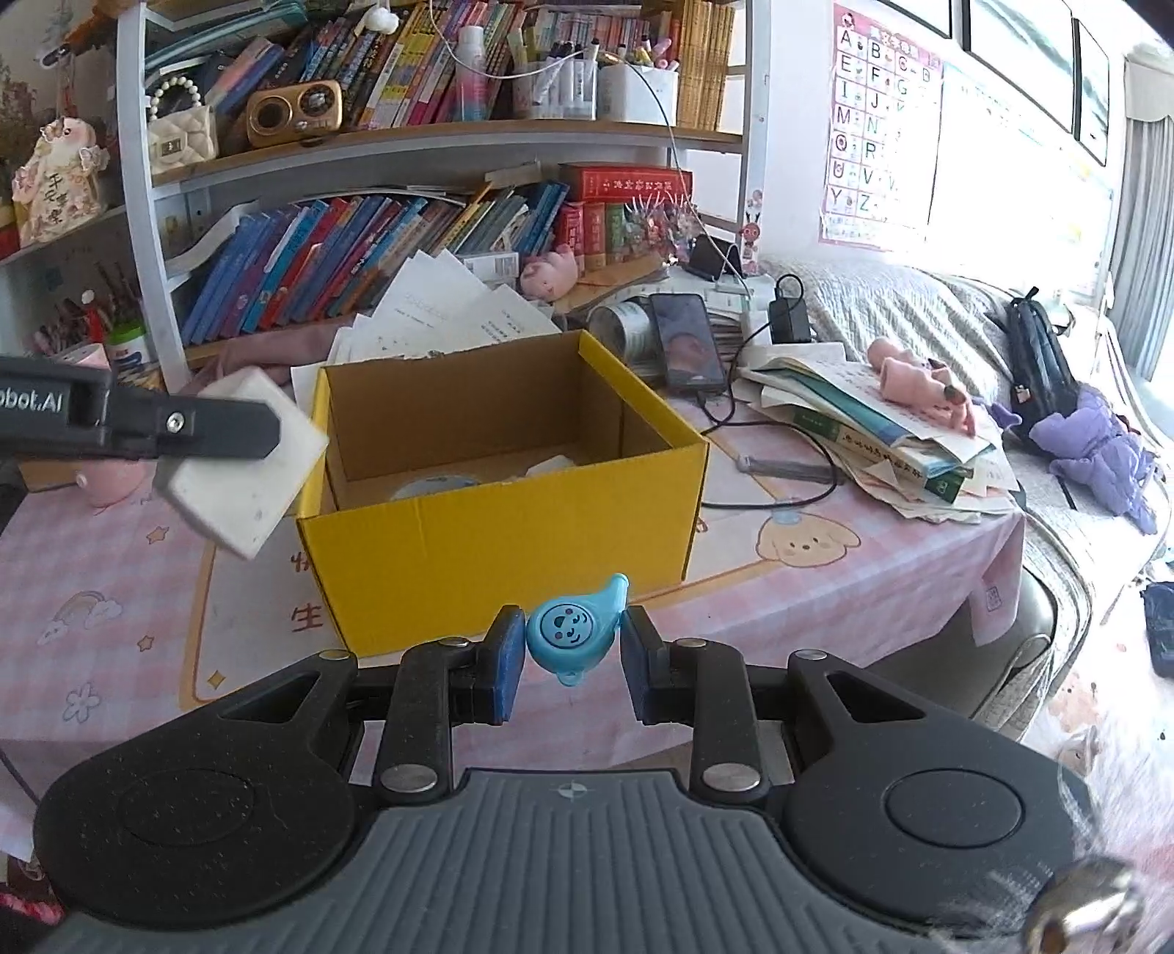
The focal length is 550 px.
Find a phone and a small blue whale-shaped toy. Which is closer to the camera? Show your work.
Phone: at (690, 359), depth ~ 64.5 cm
Small blue whale-shaped toy: at (569, 630), depth ~ 12.3 cm
Compare the depths: 12.3 < 64.5
Answer: small blue whale-shaped toy
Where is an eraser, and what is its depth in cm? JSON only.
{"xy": [234, 501], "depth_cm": 15.1}
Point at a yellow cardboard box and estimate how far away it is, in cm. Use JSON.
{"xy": [409, 571], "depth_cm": 29.9}
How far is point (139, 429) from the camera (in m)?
0.111
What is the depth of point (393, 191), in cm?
70.7
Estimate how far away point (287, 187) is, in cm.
77.2
